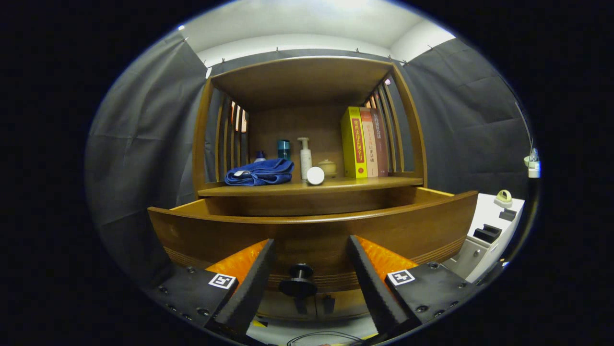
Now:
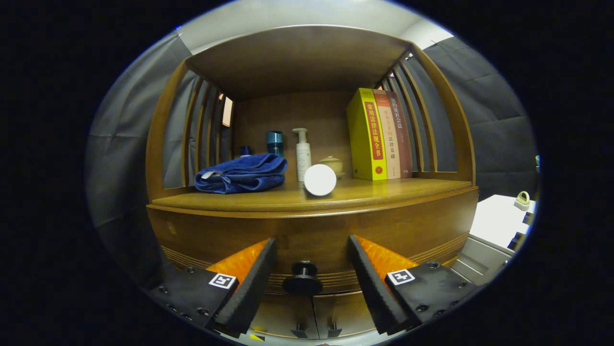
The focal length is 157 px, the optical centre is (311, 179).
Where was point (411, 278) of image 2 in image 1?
on the gripper
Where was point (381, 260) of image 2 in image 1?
on the gripper
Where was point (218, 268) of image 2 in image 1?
on the gripper
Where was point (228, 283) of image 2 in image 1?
on the gripper
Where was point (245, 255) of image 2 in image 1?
on the gripper
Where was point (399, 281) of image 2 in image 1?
on the gripper
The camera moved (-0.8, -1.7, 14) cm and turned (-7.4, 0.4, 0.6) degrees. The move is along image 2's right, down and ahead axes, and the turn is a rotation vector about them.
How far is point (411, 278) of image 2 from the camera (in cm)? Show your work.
In image 1: it moves with the camera, so can't triangulate
Depth by eye ≈ 5.7 cm
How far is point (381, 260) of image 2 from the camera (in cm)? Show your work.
In image 1: it moves with the camera, so can't triangulate
Depth by eye ≈ 9.4 cm
